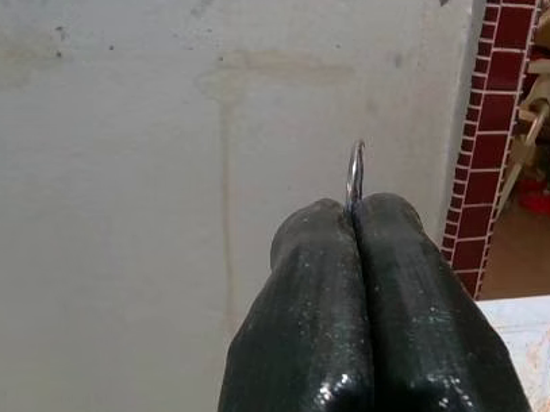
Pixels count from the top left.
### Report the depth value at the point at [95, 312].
Approx. 690 mm.

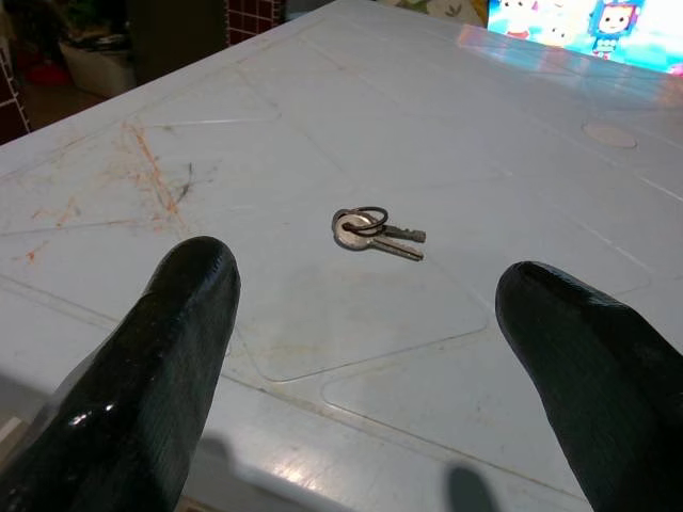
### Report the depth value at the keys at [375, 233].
Approx. 231 mm.

